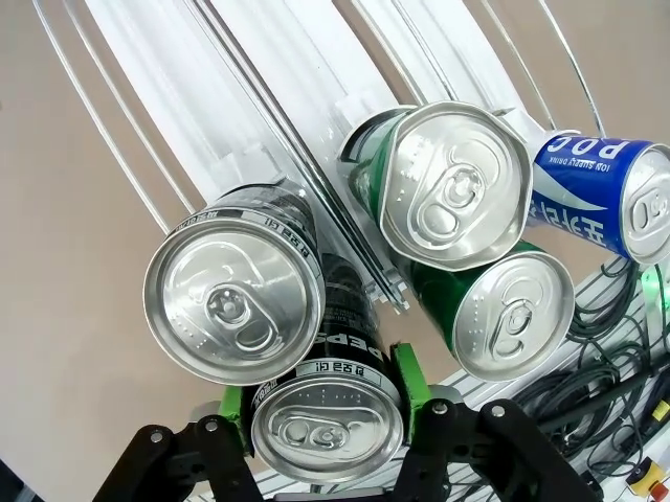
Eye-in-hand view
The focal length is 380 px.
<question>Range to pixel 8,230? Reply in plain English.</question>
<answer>From where the picture was taken, pixel 8,230 is about 233 millimeters away.</answer>
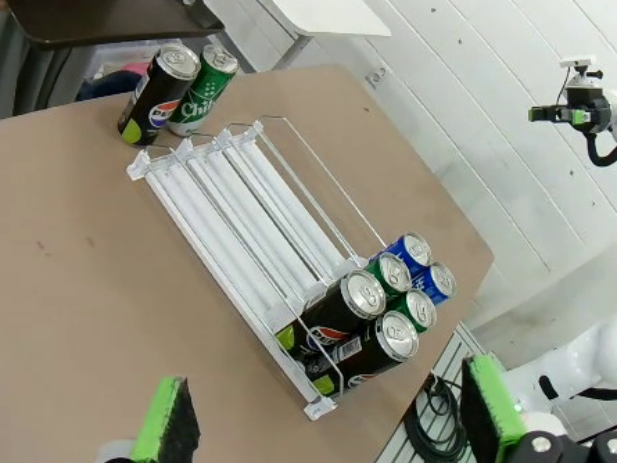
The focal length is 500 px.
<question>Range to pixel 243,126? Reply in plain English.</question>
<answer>From where the picture was taken, pixel 243,126 is about 785 millimeters away.</answer>
